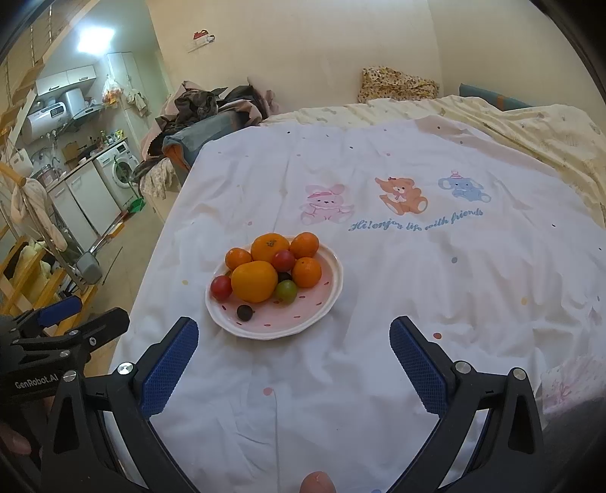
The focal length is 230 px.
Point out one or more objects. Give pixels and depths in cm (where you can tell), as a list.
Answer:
- dark grape (245,312): 30.0 cm
- green tomato (286,291): 30.7 cm
- pink plate (318,307)
- big orange (254,280): 29.6 cm
- white sheet (416,265): 30.0 cm
- yellow blanket (530,128)

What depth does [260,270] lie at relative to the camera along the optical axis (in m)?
0.30

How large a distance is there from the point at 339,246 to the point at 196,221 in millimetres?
316

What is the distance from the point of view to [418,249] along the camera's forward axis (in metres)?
0.32

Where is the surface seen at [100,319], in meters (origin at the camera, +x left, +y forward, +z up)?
(0.123, 0.105, -0.043)

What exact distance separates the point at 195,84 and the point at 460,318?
1.38m

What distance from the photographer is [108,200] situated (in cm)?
198.5

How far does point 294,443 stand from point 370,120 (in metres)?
1.09

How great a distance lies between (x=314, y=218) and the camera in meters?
0.44

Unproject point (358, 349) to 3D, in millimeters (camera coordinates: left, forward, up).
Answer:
(-72, 237, -108)

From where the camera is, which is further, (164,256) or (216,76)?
(216,76)

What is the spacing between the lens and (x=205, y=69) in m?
1.23

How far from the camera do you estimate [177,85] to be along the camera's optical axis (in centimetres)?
128.8

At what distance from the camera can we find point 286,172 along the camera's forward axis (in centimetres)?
58.6

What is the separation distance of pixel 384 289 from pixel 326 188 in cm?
30.1

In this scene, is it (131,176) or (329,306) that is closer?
(329,306)

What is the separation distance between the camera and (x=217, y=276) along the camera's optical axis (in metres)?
0.35

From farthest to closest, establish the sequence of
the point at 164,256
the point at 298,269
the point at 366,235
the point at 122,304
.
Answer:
1. the point at 122,304
2. the point at 164,256
3. the point at 366,235
4. the point at 298,269
